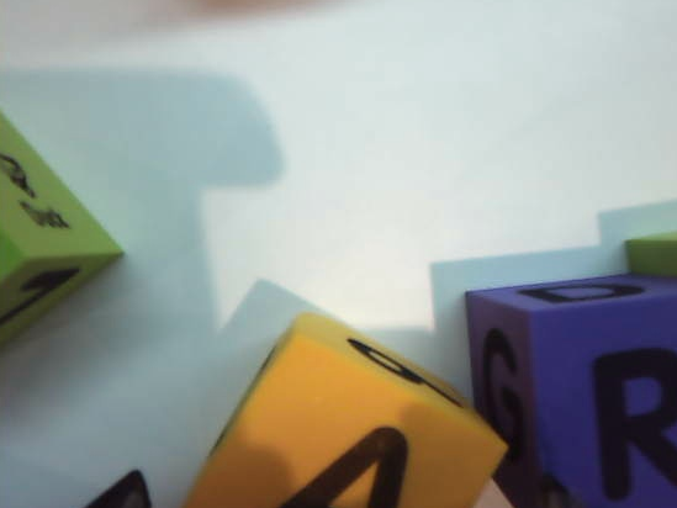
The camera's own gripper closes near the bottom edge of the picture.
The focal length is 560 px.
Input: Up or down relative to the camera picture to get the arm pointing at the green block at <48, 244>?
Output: Up
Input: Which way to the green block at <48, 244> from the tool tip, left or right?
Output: Left
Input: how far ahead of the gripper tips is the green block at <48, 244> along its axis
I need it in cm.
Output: 3.3 cm
